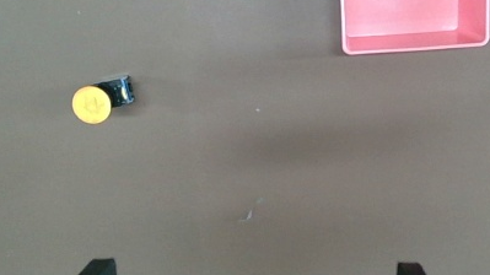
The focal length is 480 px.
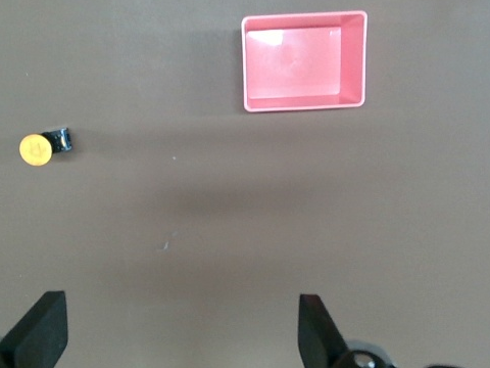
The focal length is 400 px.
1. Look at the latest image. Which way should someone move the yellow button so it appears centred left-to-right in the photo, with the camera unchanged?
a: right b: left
a: right
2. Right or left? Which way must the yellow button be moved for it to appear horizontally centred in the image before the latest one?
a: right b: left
a: right
